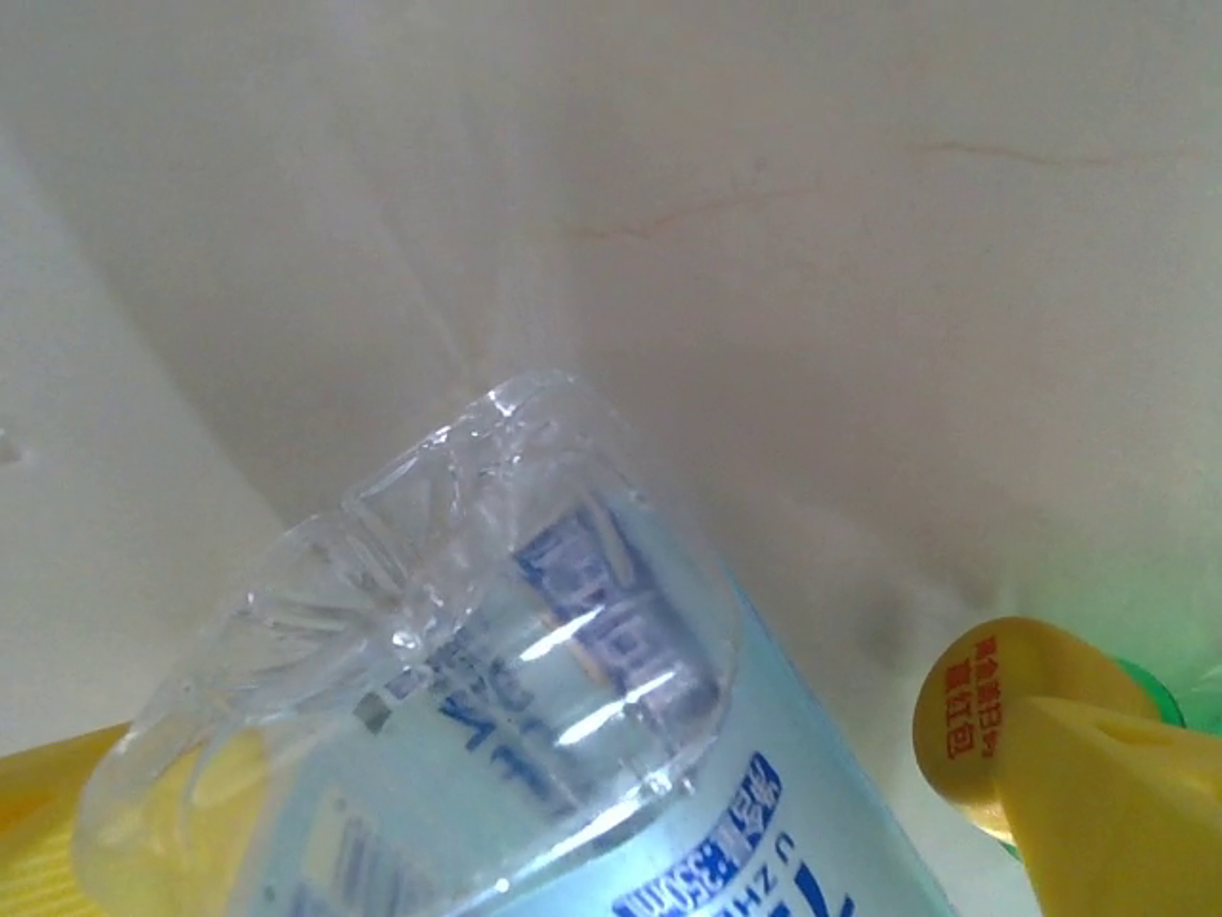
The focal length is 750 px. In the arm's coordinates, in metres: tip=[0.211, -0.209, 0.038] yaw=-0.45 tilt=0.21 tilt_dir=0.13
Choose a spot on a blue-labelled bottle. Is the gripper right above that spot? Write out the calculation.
Blue-labelled bottle: pixel (489, 692)
Where the gripper would land: (624, 736)
Offset right in the image ≈ -0.016 m
Offset up in the image ≈ 0.010 m
Image right, in the arm's axes = (cos(yaw), sin(yaw)) = (cos(-0.45), sin(-0.45)) = (0.900, -0.435)
Image up, in the arm's axes = (-sin(yaw), cos(yaw)) = (0.435, 0.900)
Move = offset right × image right + offset up × image up = -0.016 × (0.900, -0.435) + 0.010 × (0.435, 0.900) = (-0.010, 0.016) m
Goal = tip + move = (0.211, -0.209) + (-0.010, 0.016) = (0.201, -0.193) m
Length of the move = √((-0.010)² + 0.016²) = 0.019 m
Lined up (within 0.02 m)? 0.019 < 0.02, so yes
